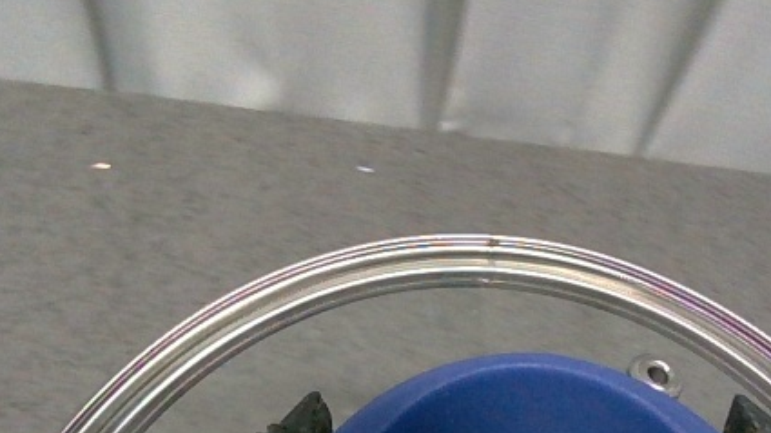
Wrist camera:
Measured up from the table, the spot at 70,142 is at 0 mm.
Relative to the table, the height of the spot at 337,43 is 51 mm.
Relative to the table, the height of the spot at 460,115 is 15 mm.
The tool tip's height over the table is 172 mm.
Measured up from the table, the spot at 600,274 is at 154 mm.
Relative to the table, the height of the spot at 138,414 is 139 mm.
